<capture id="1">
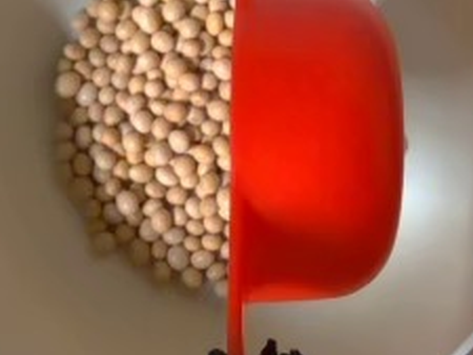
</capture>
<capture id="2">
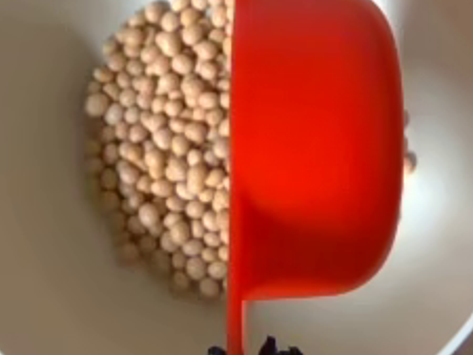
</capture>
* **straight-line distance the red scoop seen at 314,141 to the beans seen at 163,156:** 14.3 cm
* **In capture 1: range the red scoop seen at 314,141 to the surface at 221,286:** 13.4 cm
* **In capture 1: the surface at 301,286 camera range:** 9.7 cm
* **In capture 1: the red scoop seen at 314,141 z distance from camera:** 9.3 cm
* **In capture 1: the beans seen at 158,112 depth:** 21.4 cm
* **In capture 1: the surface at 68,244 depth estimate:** 21.8 cm
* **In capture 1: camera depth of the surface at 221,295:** 21.9 cm
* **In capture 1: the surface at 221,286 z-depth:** 22.0 cm
